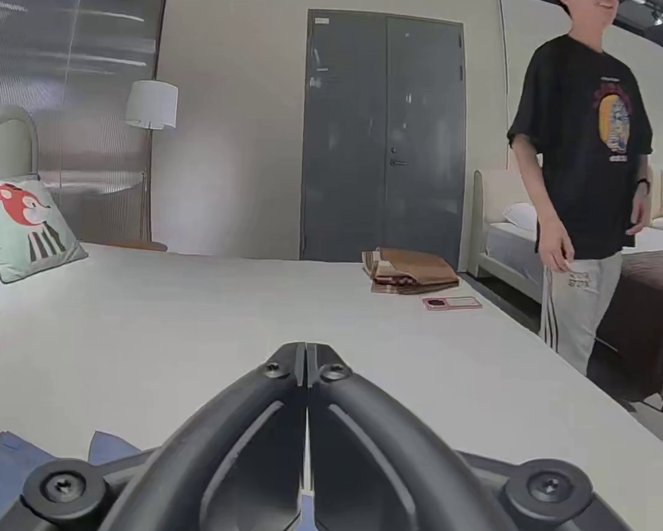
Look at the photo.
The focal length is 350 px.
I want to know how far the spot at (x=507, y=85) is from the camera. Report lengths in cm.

268.8

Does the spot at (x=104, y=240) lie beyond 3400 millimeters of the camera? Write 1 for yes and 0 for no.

0

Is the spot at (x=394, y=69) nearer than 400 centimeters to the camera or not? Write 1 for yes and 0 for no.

1

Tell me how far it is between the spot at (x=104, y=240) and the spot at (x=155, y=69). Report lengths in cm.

163.1

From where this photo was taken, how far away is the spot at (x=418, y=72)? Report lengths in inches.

104.4

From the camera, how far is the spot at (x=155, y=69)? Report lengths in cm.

249.8

